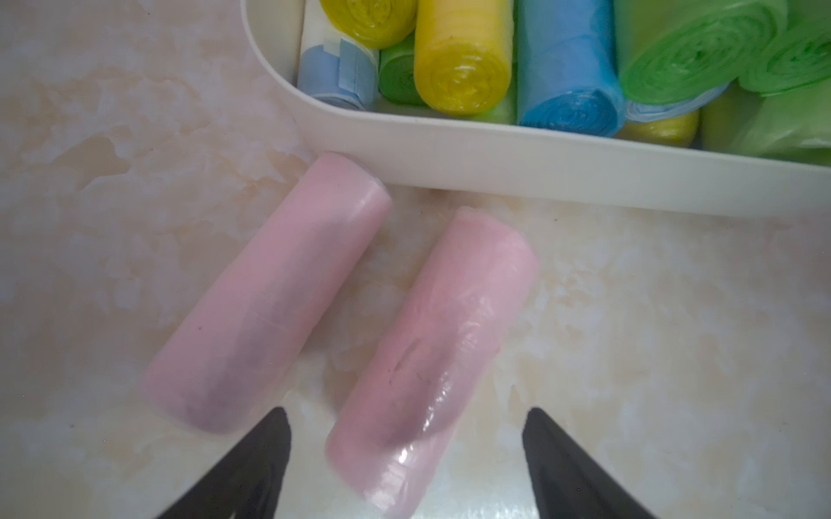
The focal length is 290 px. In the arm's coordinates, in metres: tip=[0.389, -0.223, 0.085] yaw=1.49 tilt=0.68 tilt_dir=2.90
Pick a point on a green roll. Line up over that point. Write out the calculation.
Green roll: at (688, 44)
Where the gripper would land: (397, 398)
Gap right in the picture ≈ 0.095 m
Gap up in the picture ≈ 0.117 m
Picture right, in the arm's axes = (cos(yaw), sin(yaw)) = (cos(1.49), sin(1.49)) = (0.081, 0.997)
Picture up, in the arm's axes = (-sin(yaw), cos(yaw)) = (-0.997, 0.081)
Move = gap right · picture right + gap up · picture up = 0.095 · (0.081, 0.997) + 0.117 · (-0.997, 0.081) = (-0.109, 0.104) m
New position = tip + move = (0.389, -0.223) + (-0.109, 0.104) = (0.280, -0.119) m
Distance to move = √((-0.109)² + 0.104²) = 0.151 m
Lined up already (within 0.02 m)? 0.151 ≥ 0.02, so no
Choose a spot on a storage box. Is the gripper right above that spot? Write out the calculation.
Storage box: at (446, 154)
Where the gripper would land: (397, 398)
Gap right in the picture ≈ 0.020 m
Gap up in the picture ≈ 0.100 m
Picture right, in the arm's axes = (cos(yaw), sin(yaw)) = (cos(1.49), sin(1.49)) = (0.081, 0.997)
Picture up, in the arm's axes = (-sin(yaw), cos(yaw)) = (-0.997, 0.081)
Move = gap right · picture right + gap up · picture up = 0.020 · (0.081, 0.997) + 0.100 · (-0.997, 0.081) = (-0.098, 0.028) m
New position = tip + move = (0.389, -0.223) + (-0.098, 0.028) = (0.291, -0.195) m
Distance to move = √((-0.098)² + 0.028²) = 0.102 m
Lined up (within 0.02 m)? 0.102 ≥ 0.02, so no
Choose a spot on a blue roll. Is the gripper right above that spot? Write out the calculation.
Blue roll: at (572, 98)
Where the gripper would land: (397, 398)
Gap right in the picture ≈ 0.069 m
Gap up in the picture ≈ 0.115 m
Picture right, in the arm's axes = (cos(yaw), sin(yaw)) = (cos(1.49), sin(1.49)) = (0.081, 0.997)
Picture up, in the arm's axes = (-sin(yaw), cos(yaw)) = (-0.997, 0.081)
Move = gap right · picture right + gap up · picture up = 0.069 · (0.081, 0.997) + 0.115 · (-0.997, 0.081) = (-0.109, 0.078) m
New position = tip + move = (0.389, -0.223) + (-0.109, 0.078) = (0.280, -0.145) m
Distance to move = √((-0.109)² + 0.078²) = 0.134 m
Lined up (within 0.02 m)? 0.134 ≥ 0.02, so no
